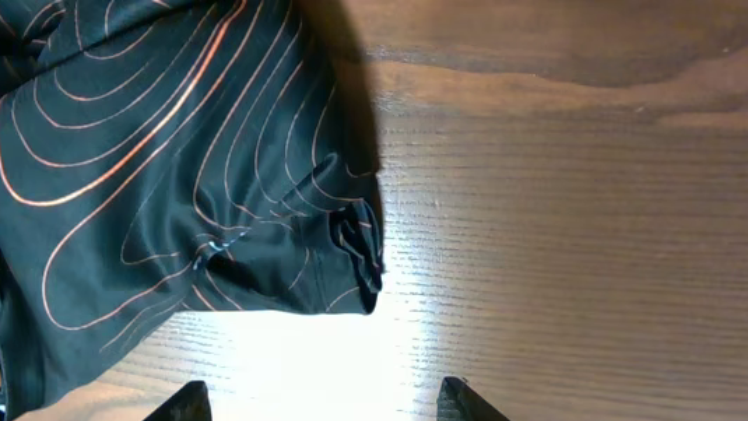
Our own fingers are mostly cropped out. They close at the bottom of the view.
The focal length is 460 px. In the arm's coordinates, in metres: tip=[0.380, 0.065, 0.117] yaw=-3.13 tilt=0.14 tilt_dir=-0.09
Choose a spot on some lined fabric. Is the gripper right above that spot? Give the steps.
Lined fabric: pixel (134, 139)
Spot straight below the gripper: (360, 216)
Error right in the image: about -0.087 m
Error up in the image: about 0.039 m
Image right, in the arm's axes = (cos(yaw), sin(yaw)) = (cos(-3.13), sin(-3.13)) = (-1.000, -0.012)
Image up, in the arm's axes = (-sin(yaw), cos(yaw)) = (0.012, -1.000)
Move = error right * image right + error up * image up = -0.087 * (-1.000, -0.012) + 0.039 * (0.012, -1.000) = (0.087, -0.038) m
Target = tip + move = (0.380, 0.065) + (0.087, -0.038) = (0.467, 0.027) m
Distance to move = sqrt(0.087^2 + (-0.038)^2) = 0.095 m
Lined up (within 0.02 m)? 0.095 >= 0.02, so no
